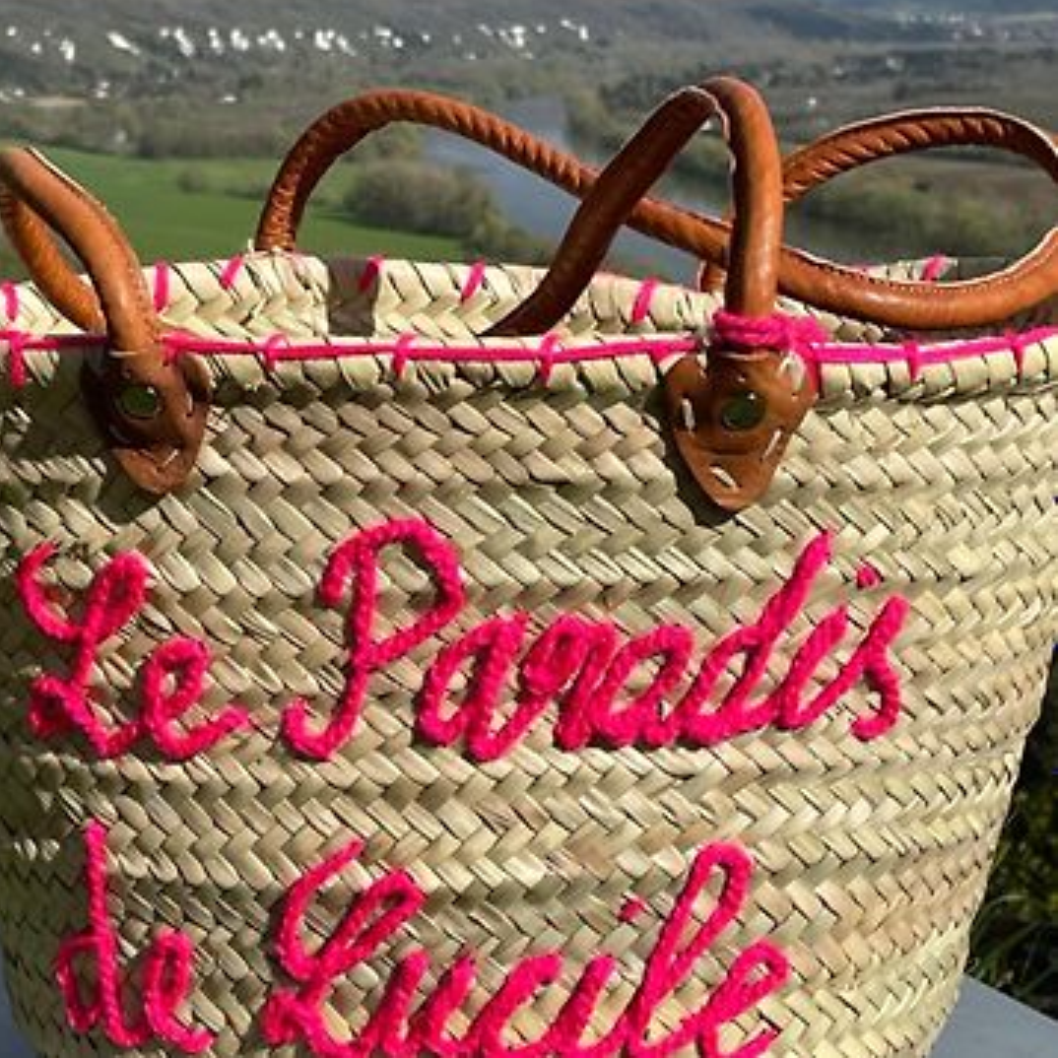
Q: How much does the embroidered script lettering at pixel x=489, y=660 measure along its longest side, in m? A rough figure will do.
A: 0.30 m
Q: Give the 3D distance separating the embroidered script lettering at pixel x=489, y=660 and the bag handle loop at pixel x=749, y=329. Use m. A rough figure will do.
A: 0.15 m
